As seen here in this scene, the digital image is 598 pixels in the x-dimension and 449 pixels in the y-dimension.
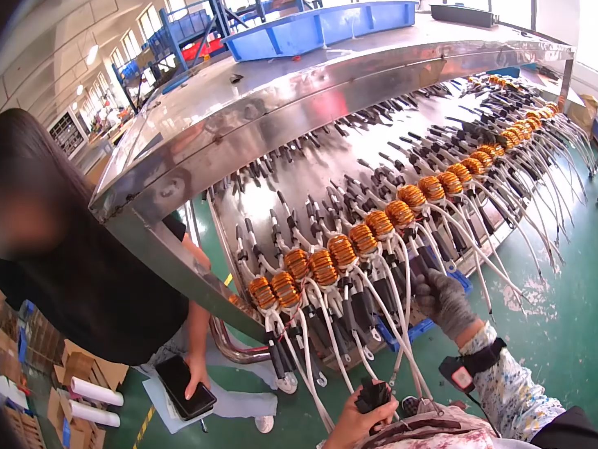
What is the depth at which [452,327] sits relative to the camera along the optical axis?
291 mm

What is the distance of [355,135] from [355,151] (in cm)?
14.6

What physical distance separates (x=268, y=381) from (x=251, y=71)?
4.414ft

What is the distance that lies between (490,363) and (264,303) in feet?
1.304

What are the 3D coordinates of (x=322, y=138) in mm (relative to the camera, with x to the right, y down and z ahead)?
(79, -316, 889)

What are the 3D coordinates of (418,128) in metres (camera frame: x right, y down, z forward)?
(0.418, -0.353, 0.790)

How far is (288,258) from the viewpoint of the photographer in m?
0.495

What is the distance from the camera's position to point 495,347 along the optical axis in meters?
0.246

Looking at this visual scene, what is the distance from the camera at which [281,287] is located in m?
0.453

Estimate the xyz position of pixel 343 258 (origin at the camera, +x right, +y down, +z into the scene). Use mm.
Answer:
(83, 64, 462)

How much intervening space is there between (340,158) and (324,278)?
496mm

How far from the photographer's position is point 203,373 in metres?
0.441

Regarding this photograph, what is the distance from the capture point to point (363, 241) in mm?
466

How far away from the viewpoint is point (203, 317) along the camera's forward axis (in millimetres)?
509

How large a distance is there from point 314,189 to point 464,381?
60.3 cm

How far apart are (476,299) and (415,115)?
42.44 inches

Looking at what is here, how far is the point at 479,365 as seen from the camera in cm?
24.8

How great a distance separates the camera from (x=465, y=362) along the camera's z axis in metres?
0.261
